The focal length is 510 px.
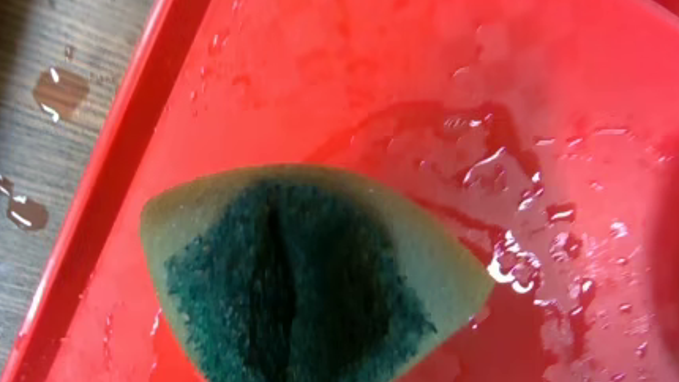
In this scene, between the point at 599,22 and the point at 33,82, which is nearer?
the point at 33,82

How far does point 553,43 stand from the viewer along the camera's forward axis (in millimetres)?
189

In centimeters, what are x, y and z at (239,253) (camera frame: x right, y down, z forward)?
(-1.5, 0.9, 7.3)

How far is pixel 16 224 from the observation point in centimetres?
17.0

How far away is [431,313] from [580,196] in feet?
0.507

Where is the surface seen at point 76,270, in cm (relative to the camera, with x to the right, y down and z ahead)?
(-9.1, 2.8, 17.0)

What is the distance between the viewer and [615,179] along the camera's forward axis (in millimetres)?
210

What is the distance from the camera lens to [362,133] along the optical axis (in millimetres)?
184

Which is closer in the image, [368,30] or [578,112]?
[368,30]

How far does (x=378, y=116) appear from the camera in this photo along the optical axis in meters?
0.183

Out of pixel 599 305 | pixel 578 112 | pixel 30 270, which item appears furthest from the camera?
pixel 599 305

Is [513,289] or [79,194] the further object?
[513,289]

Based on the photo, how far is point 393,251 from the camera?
0.079 meters

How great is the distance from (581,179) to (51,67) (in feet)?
0.647

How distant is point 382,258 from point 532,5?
0.145 meters

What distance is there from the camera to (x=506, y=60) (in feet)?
0.614

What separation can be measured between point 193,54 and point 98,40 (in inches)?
1.23

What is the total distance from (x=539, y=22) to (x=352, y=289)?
151 mm

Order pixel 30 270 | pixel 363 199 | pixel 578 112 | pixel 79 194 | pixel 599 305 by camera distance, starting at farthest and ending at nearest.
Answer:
pixel 599 305 > pixel 578 112 > pixel 30 270 > pixel 79 194 > pixel 363 199

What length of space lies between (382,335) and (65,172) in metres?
0.141

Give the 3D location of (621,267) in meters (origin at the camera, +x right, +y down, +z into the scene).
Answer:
(0.115, 0.031, 0.222)

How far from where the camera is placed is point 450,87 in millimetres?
186

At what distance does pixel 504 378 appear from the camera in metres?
0.227
